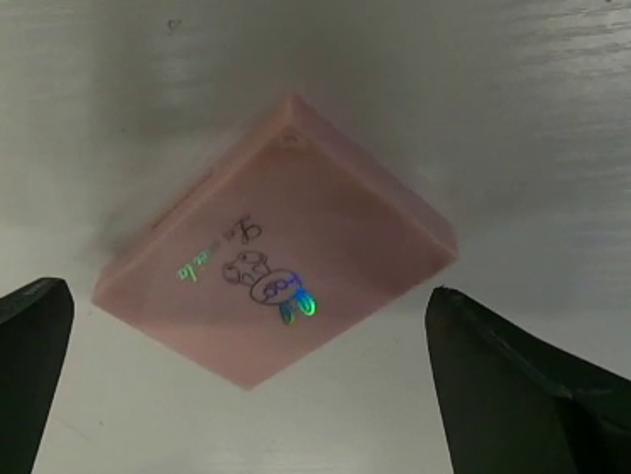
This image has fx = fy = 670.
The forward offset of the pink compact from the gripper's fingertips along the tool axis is 7 mm.
